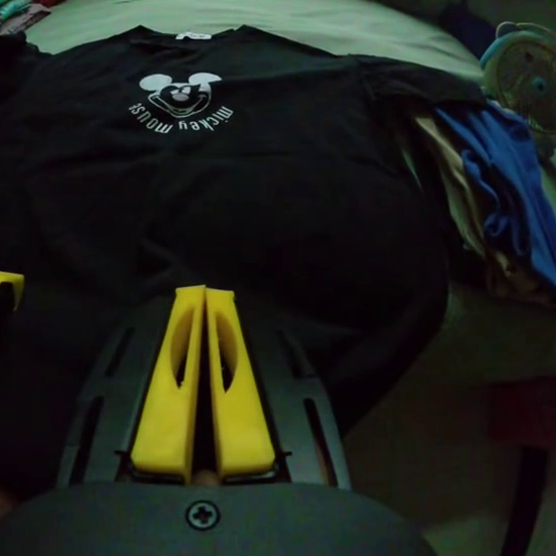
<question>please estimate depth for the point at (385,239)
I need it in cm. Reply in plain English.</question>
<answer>The depth of the point at (385,239) is 25.7 centimeters.</answer>
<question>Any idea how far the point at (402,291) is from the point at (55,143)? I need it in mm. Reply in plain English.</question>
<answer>The distance from the point at (402,291) to the point at (55,143) is 394 millimeters.</answer>
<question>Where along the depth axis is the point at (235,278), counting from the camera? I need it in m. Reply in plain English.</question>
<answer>In camera coordinates, the point at (235,278) has a depth of 0.221 meters.</answer>
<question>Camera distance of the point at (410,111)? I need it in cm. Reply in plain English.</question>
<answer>Looking through the camera, the point at (410,111) is about 31.0 centimeters away.</answer>
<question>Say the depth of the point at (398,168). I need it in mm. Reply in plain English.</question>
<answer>Relative to the camera, the point at (398,168) sits at a depth of 298 millimeters.</answer>
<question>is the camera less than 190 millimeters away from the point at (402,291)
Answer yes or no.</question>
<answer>no</answer>
